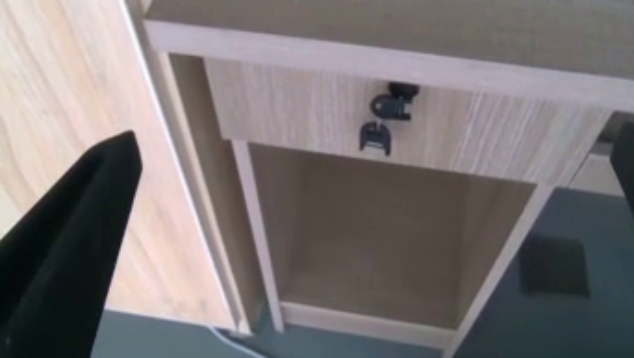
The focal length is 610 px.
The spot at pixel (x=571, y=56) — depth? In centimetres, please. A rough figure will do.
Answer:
36 centimetres
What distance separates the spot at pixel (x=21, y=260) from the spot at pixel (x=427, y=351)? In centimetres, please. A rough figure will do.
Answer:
88 centimetres
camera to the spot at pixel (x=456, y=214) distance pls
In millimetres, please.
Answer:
902 millimetres
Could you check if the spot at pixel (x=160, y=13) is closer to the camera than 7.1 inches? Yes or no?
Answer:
no
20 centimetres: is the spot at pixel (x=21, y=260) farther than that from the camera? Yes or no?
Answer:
no
